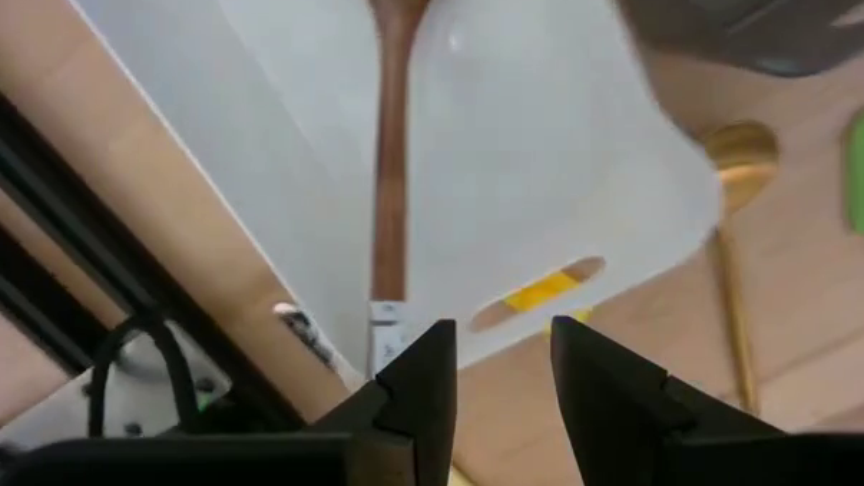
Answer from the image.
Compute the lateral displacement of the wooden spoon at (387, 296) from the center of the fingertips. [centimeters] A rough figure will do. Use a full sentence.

With respect to the gripper tips, the lateral displacement of the wooden spoon at (387, 296) is 3 centimeters left.

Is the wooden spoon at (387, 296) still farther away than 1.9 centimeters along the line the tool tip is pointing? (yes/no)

Yes.

